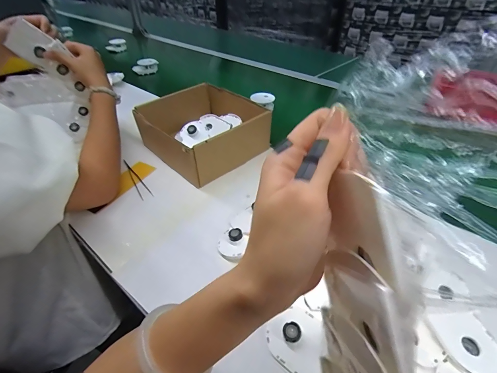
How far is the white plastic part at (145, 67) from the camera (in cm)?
98.5
